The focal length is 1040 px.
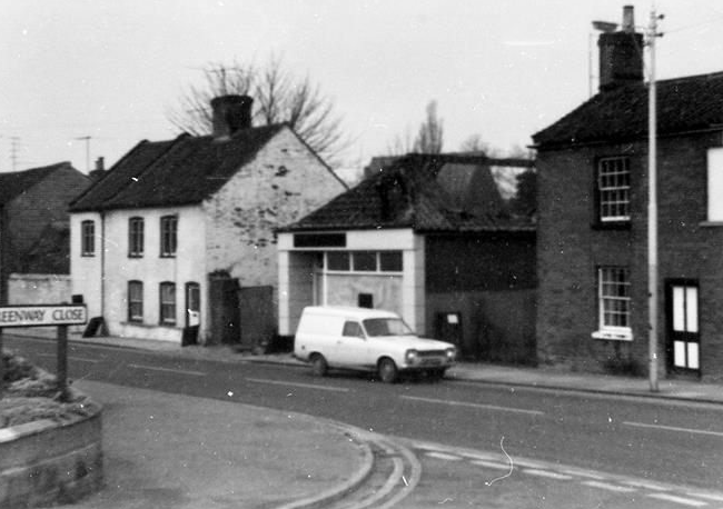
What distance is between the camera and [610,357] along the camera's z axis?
26638 millimetres

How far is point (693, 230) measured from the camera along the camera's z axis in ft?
80.6

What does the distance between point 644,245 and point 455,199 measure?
9.42m

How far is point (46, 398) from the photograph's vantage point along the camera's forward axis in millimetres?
11875

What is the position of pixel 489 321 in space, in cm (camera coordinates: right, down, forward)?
(404, 211, 3275)

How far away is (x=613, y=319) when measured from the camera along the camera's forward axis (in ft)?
88.1

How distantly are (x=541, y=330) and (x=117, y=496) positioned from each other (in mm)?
19032

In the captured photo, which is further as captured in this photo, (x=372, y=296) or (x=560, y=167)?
(x=372, y=296)

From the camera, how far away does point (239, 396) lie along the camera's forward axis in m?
22.4

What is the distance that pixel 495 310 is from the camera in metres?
33.0

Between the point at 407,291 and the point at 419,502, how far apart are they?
20537mm

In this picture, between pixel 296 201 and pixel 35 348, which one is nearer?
pixel 35 348

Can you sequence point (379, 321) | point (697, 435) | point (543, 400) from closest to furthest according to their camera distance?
point (697, 435)
point (543, 400)
point (379, 321)

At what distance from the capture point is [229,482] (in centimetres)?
1213

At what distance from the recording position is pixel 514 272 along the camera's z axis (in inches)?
1358

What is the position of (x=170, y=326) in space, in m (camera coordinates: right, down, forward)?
(-7.64, 2.87, 41.93)

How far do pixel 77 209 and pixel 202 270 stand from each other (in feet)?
33.3

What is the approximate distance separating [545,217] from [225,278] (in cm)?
1537

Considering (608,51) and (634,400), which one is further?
(608,51)

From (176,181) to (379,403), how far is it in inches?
962

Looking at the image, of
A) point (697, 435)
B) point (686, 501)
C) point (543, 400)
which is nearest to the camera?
point (686, 501)

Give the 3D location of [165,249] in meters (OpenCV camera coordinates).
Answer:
(-8.00, -0.20, 42.66)

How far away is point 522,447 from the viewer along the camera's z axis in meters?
15.2
